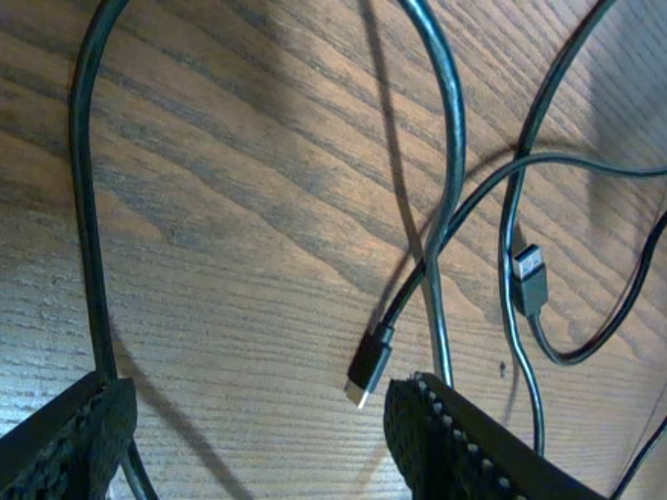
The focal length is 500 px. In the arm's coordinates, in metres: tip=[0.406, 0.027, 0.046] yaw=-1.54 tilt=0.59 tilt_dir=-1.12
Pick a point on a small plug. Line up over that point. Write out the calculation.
Small plug: pixel (372, 355)
Spot straight below the gripper: (156, 305)
Error right in the picture ~ 0.082 m
Error up in the picture ~ -0.036 m
Picture right, in the arm's axes = (cos(yaw), sin(yaw)) = (cos(-1.54), sin(-1.54)) = (0.031, -1.000)
Picture up, in the arm's axes = (-sin(yaw), cos(yaw)) = (1.000, 0.031)
Move = error right * picture right + error up * picture up = 0.082 * (0.031, -1.000) + (-0.036) * (1.000, 0.031) = (-0.033, -0.083) m
Target = tip + move = (0.406, 0.027) + (-0.033, -0.083) = (0.373, -0.056) m
Distance to move = sqrt((-0.033)**2 + (-0.083)**2) = 0.089 m
Lined up to begin with (within 0.02 m)? 0.089 >= 0.02, so no
